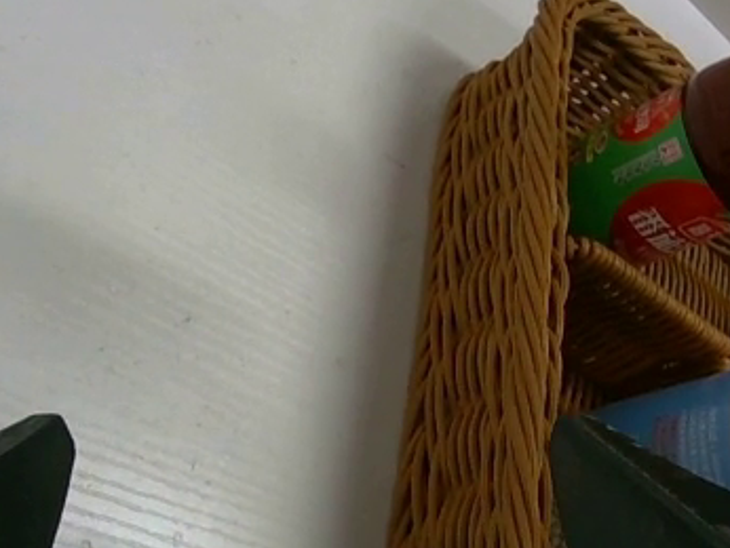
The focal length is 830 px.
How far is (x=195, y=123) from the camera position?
0.26 meters

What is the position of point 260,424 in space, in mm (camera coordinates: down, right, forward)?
(44, -31, 237)

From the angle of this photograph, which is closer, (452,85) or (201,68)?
(201,68)

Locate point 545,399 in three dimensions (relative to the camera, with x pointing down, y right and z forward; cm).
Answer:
(3.5, 4.9, 22.5)

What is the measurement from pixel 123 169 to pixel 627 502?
17.7cm

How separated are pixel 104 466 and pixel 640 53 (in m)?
0.26

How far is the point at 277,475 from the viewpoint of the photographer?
234mm

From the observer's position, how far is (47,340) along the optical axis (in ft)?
0.68

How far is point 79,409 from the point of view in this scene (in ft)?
0.67

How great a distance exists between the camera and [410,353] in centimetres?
28.4

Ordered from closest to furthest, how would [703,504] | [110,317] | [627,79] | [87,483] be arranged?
[703,504]
[87,483]
[110,317]
[627,79]

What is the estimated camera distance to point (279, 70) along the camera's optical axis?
292 millimetres

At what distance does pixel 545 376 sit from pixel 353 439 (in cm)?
6.6

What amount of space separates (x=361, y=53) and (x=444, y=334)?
4.73 inches

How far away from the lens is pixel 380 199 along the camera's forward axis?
11.90 inches

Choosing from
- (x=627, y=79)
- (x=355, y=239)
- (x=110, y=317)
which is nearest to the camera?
(x=110, y=317)

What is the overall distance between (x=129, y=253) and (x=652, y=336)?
0.18 meters

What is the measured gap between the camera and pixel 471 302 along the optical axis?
0.27 metres

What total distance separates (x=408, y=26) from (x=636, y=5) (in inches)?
8.32

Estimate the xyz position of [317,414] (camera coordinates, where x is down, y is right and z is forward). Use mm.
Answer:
(43, -15, 250)

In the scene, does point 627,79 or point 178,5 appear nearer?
point 178,5

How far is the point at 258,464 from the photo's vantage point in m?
0.23

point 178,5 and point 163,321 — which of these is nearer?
point 163,321
